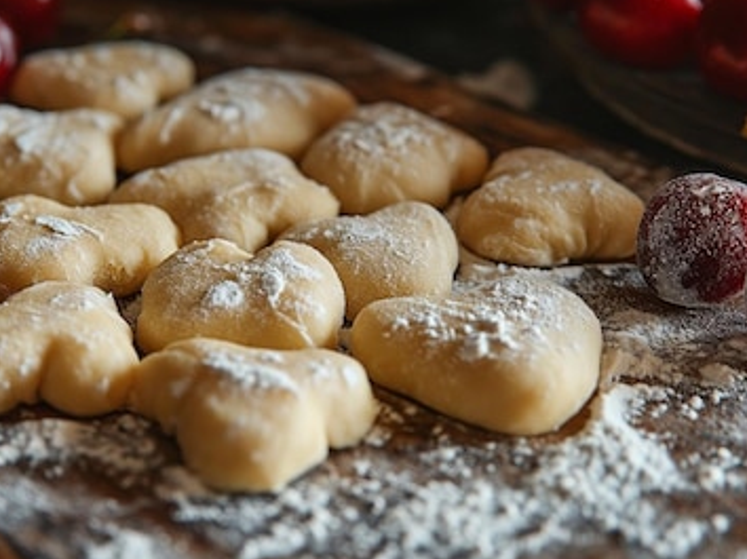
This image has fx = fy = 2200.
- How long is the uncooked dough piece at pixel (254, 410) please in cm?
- 4.0 centimeters
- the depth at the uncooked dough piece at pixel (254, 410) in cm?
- 35.7 centimeters
